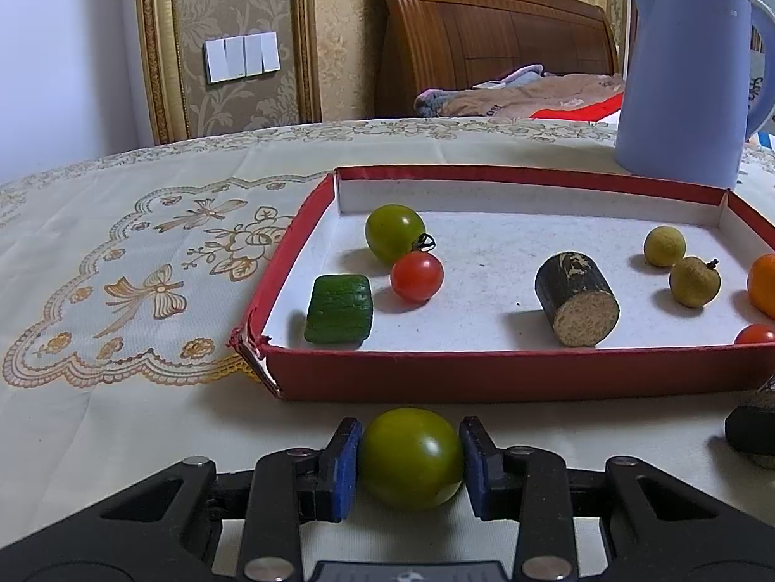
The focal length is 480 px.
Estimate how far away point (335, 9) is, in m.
0.998
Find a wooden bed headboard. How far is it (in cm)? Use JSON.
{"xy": [461, 26], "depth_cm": 123.3}
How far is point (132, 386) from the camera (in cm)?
19.4
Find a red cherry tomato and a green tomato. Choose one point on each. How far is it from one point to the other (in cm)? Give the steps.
Red cherry tomato: at (418, 273), depth ≈ 23.3 cm
Green tomato: at (411, 450), depth ≈ 13.1 cm
Gap in the image plane ≈ 5.9 cm
Depth gap = 23.3 - 13.1 = 10.2 cm
Total distance = sqrt(gap in the image plane^2 + depth gap^2) = sqrt(5.9^2 + 10.2^2) = 11.8 cm
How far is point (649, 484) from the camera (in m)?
0.084
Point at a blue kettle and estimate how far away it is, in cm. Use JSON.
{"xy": [686, 121], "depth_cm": 38.7}
